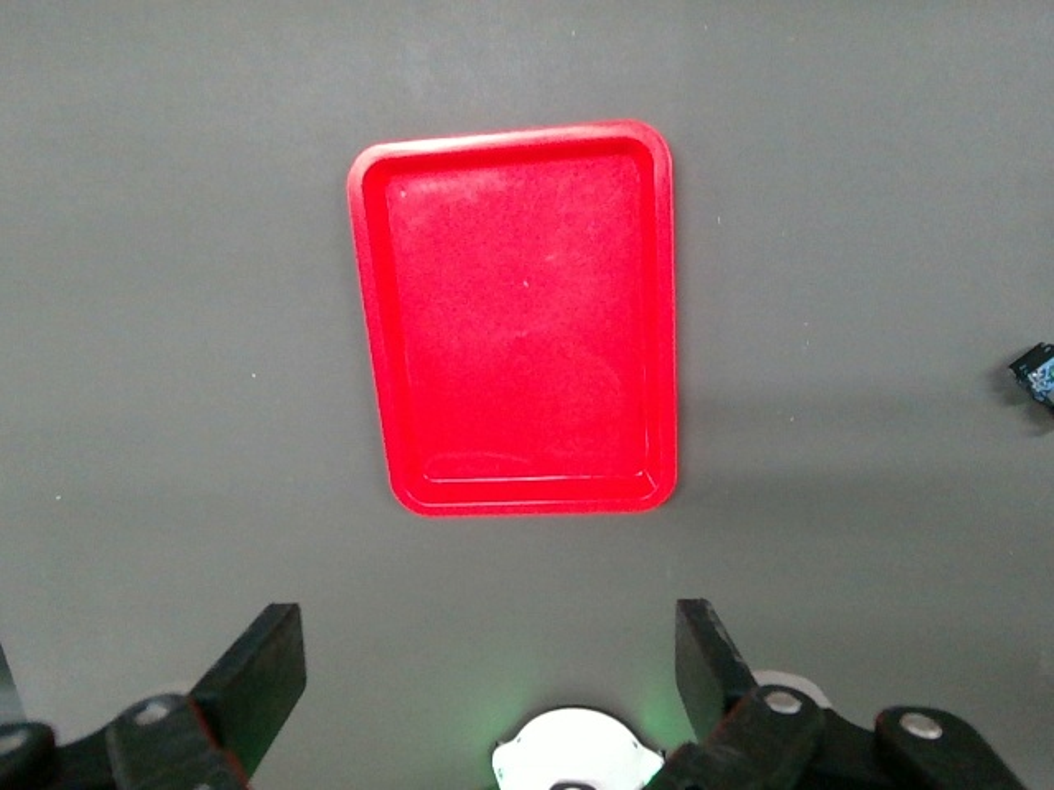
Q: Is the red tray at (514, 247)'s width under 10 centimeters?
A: no
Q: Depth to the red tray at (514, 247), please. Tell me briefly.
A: From where the picture was taken, the red tray at (514, 247) is about 21.8 inches away.
